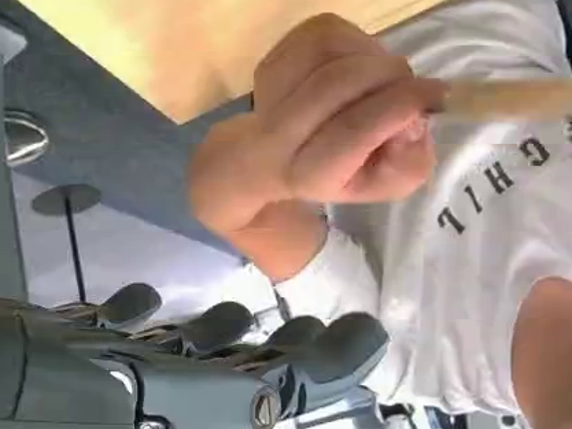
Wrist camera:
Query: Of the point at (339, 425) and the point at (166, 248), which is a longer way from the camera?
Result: The more distant is the point at (339, 425).
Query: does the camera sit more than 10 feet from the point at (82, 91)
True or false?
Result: false
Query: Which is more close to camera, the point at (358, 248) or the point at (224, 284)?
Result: That's the point at (358, 248).
